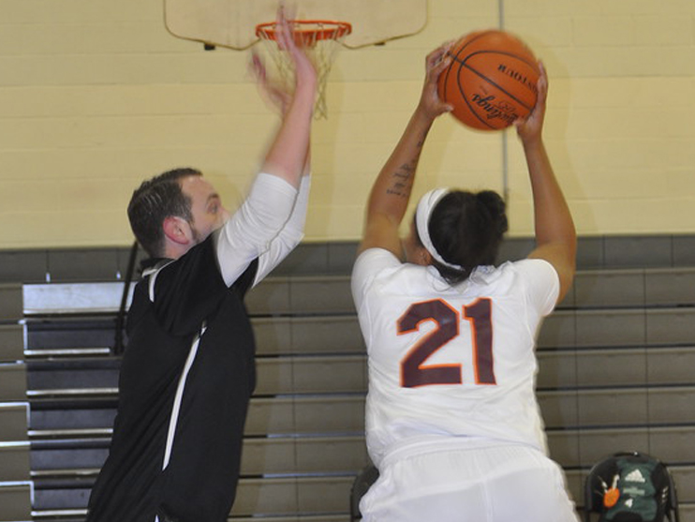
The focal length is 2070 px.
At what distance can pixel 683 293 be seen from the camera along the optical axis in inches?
579

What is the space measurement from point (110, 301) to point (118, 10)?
2038 millimetres

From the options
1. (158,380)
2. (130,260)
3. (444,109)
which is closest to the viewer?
(158,380)

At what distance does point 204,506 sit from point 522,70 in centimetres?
239

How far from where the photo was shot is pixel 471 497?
17.6ft

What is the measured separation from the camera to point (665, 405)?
47.9 feet

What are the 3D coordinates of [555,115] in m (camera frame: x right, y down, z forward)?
(1.51, -1.05, 14.95)

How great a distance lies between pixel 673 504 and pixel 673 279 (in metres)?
3.75

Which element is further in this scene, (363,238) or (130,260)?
(130,260)

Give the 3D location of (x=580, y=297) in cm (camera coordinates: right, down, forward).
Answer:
(166, 26, 1470)

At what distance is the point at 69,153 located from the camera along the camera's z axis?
572 inches

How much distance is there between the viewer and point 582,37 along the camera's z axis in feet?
48.8

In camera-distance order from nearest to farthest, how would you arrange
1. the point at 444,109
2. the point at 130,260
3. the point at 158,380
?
the point at 158,380, the point at 444,109, the point at 130,260

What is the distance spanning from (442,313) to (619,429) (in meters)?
9.00

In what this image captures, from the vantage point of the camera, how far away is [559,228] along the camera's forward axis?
6537 millimetres

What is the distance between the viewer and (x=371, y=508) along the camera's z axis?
5604 millimetres

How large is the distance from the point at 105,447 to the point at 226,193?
6.51ft

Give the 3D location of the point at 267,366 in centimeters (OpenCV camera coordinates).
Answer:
(-56, 74, 1449)

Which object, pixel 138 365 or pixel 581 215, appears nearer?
pixel 138 365

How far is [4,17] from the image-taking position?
1444 cm

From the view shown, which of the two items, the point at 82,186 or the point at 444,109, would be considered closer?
the point at 444,109

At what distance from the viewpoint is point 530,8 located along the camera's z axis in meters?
14.8

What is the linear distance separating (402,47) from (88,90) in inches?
88.3
